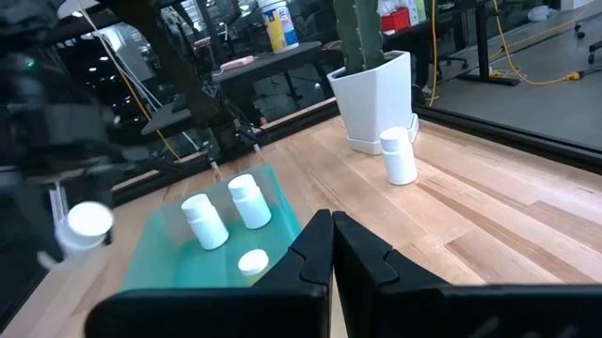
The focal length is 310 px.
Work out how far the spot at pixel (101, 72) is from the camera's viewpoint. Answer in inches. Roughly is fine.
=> 122 inches
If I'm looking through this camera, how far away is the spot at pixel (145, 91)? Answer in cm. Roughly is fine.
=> 326 centimetres
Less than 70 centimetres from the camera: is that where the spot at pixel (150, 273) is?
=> yes
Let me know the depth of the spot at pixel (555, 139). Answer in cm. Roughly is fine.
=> 37 centimetres
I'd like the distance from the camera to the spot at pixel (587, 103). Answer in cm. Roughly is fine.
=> 226 centimetres
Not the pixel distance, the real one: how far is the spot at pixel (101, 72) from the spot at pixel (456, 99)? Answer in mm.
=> 3658 millimetres
